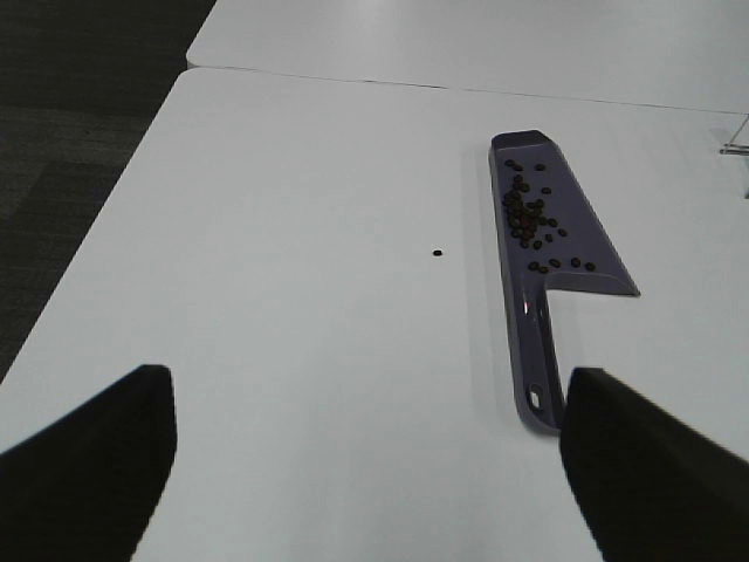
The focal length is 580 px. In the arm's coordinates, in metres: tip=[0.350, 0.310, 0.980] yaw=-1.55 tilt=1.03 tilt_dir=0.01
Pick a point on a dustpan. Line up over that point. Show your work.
Dustpan: at (541, 240)
Going straight down, the gripper lands: below the picture
Error right in the picture ≈ 0.167 m
Error up in the picture ≈ 0.285 m
Picture right, in the arm's axes = (cos(yaw), sin(yaw)) = (cos(-1.55), sin(-1.55)) = (0.021, -1.000)
Picture up, in the arm's axes = (-sin(yaw), cos(yaw)) = (1.000, 0.021)
Move = error right * picture right + error up * picture up = 0.167 * (0.021, -1.000) + 0.285 * (1.000, 0.021) = (0.289, -0.161) m
New position = tip + move = (0.350, 0.310) + (0.289, -0.161) = (0.639, 0.149) m
Distance to move = sqrt(0.289^2 + (-0.161)^2) = 0.331 m
Lined up before moving (within 0.02 m)? 0.331 >= 0.02, so no
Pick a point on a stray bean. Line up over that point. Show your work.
Stray bean: at (435, 251)
Going straight down, the gripper lands: below the picture
Error right in the picture ≈ 0.070 m
Error up in the picture ≈ 0.265 m
Picture right, in the arm's axes = (cos(yaw), sin(yaw)) = (cos(-1.55), sin(-1.55)) = (0.021, -1.000)
Picture up, in the arm's axes = (-sin(yaw), cos(yaw)) = (1.000, 0.021)
Move = error right * picture right + error up * picture up = 0.070 * (0.021, -1.000) + 0.265 * (1.000, 0.021) = (0.266, -0.064) m
New position = tip + move = (0.350, 0.310) + (0.266, -0.064) = (0.616, 0.246) m
Distance to move = sqrt(0.266^2 + (-0.064)^2) = 0.274 m
Lined up before moving (within 0.02 m)? 0.274 >= 0.02, so no
